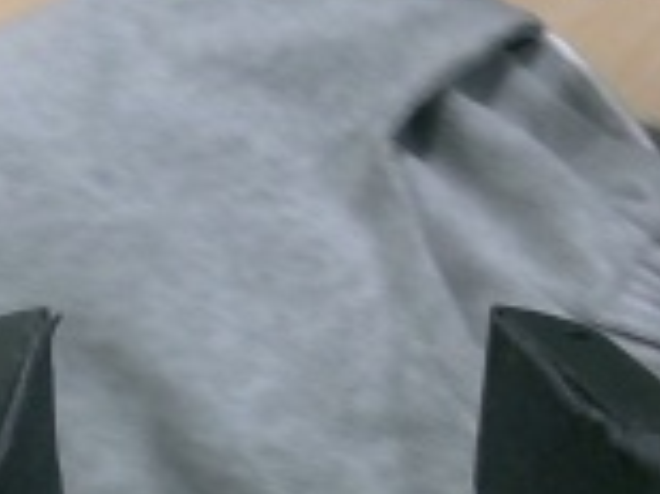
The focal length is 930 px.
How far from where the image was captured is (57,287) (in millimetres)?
146

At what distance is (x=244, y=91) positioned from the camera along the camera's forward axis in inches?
7.61

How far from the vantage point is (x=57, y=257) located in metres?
0.149

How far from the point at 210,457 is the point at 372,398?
3.0 centimetres

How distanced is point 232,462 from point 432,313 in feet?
0.162

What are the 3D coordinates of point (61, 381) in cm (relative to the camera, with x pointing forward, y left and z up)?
(13.7, 4.1, -2.1)

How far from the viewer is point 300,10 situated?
0.699 ft

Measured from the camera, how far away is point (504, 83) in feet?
0.685

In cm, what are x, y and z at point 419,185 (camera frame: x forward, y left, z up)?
(18.6, -1.7, 1.2)

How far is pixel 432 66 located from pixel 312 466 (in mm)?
96

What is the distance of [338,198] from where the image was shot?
18.0cm

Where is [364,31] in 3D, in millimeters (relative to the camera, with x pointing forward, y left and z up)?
(208, -6, 47)

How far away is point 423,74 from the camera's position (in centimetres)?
19.9

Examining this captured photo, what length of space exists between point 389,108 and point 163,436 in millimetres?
88

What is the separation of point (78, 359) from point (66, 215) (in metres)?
0.028

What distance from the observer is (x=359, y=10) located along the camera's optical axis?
0.702 ft

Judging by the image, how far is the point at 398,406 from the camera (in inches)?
5.94
